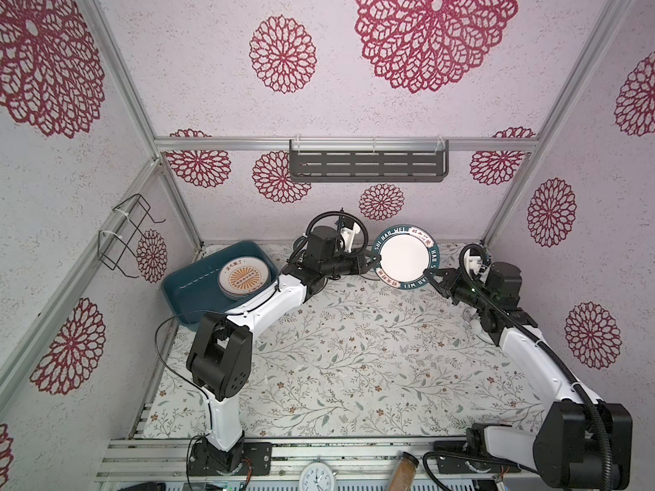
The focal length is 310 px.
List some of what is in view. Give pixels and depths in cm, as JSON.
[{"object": "sunburst plate", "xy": [242, 277], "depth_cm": 108.8}, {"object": "teal plastic bin", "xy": [216, 283], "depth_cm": 105.2}]
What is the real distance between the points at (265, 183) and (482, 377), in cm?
93.8
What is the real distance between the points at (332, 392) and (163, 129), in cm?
93.4
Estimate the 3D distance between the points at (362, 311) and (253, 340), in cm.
56.8
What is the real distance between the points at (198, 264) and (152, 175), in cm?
32.0
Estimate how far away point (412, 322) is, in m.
1.013
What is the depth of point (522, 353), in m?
0.544
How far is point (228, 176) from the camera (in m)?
1.058
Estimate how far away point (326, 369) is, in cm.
90.6
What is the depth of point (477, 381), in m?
0.883
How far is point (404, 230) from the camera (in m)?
0.832
